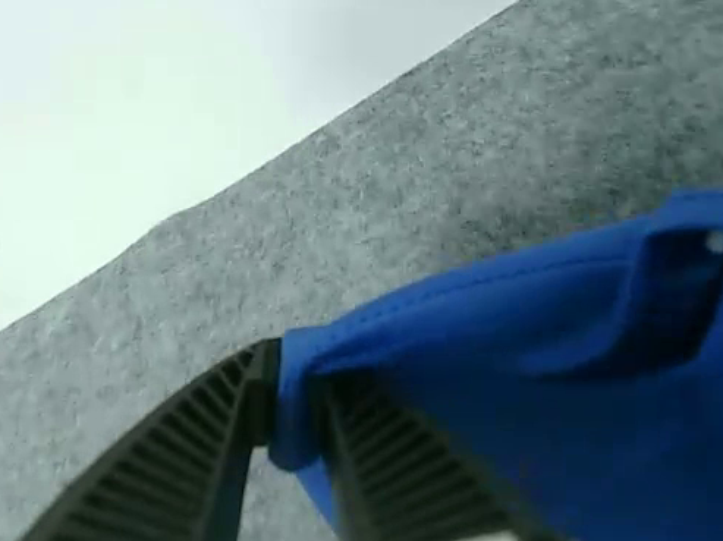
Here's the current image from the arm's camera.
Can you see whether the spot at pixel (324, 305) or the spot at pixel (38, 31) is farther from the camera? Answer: The spot at pixel (324, 305).
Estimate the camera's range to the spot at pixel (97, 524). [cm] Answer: 8 cm.
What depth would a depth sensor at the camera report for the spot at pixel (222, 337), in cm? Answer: 28 cm.
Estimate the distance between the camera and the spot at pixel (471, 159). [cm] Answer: 27 cm.
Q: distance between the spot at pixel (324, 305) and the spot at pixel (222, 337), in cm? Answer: 5 cm.
